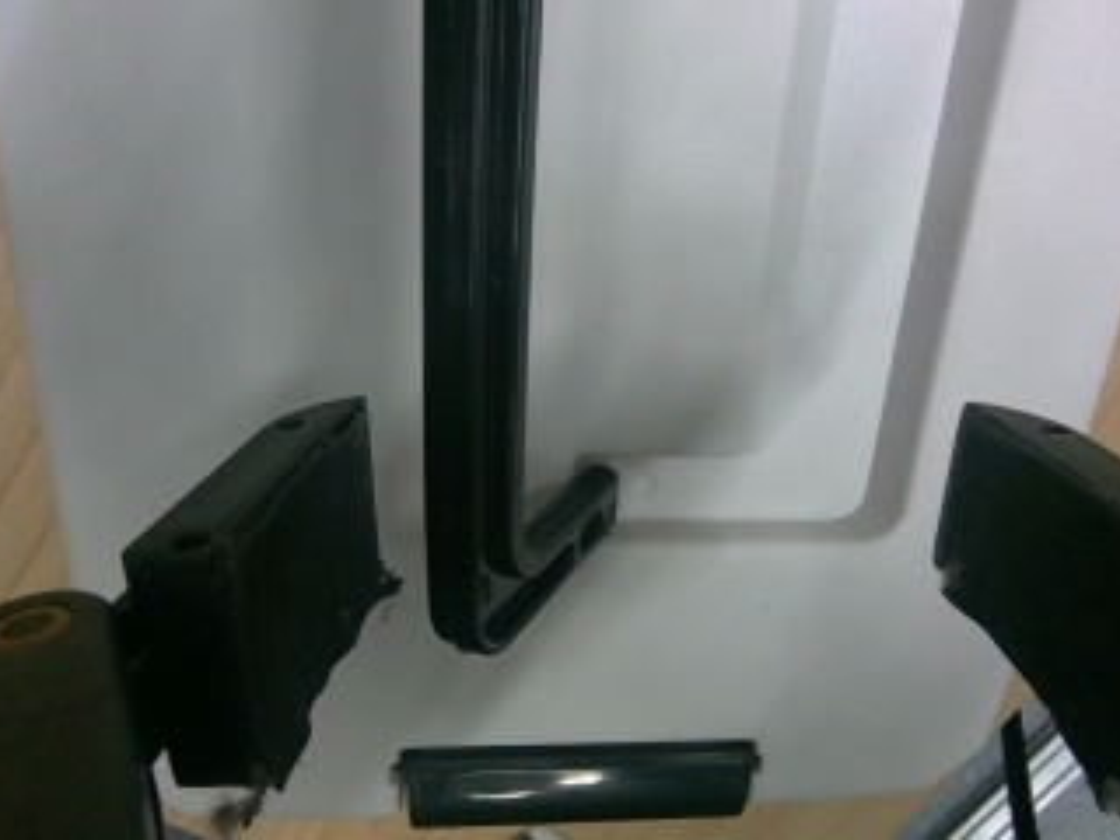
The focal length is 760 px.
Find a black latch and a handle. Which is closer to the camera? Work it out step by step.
Black latch: pixel (579, 782), depth ≈ 14.9 cm
Handle: pixel (477, 264), depth ≈ 7.7 cm
Comparison: 7.7 < 14.9
Closer: handle
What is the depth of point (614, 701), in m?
0.149
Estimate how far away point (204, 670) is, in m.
0.066
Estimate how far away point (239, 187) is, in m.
0.112
